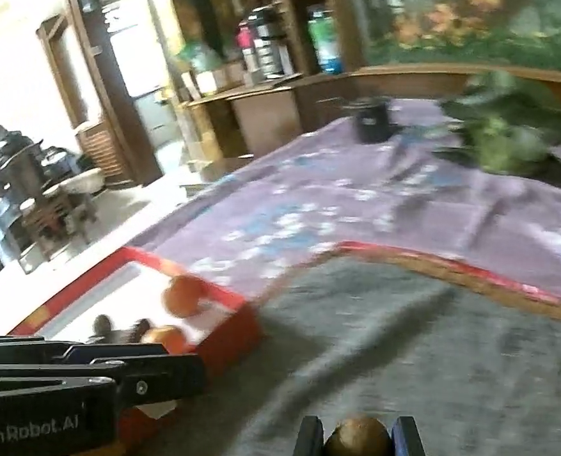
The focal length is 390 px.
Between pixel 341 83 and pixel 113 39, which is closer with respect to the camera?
pixel 341 83

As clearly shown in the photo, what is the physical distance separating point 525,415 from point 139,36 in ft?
15.93

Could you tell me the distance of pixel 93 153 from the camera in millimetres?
4234

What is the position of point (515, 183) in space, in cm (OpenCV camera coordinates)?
(22.5, -5.5, 34.1)

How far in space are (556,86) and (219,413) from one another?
127.4 centimetres

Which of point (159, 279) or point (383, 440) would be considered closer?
point (383, 440)

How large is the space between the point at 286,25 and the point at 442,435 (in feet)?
5.80

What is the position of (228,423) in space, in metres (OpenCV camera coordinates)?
(-0.033, 0.110, 0.206)

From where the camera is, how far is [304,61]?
165.0cm

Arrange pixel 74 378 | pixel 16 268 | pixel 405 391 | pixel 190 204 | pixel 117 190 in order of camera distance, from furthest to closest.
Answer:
pixel 117 190 > pixel 16 268 > pixel 190 204 > pixel 405 391 > pixel 74 378

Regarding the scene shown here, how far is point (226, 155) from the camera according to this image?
2.34 m

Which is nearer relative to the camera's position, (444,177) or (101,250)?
(444,177)

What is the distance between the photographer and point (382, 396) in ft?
0.64

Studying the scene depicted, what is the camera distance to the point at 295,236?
1.277 ft

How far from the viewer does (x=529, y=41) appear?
101.8 cm

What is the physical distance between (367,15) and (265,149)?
2.575ft

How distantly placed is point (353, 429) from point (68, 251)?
3.49 m

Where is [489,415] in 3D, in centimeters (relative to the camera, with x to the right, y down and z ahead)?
(10.5, 9.2, 16.2)

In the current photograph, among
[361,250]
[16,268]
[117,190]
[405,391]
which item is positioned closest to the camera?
[405,391]

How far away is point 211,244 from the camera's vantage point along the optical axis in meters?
0.43

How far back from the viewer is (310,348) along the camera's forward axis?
24.3 cm

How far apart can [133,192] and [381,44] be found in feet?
9.93

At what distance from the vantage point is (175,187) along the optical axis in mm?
3416
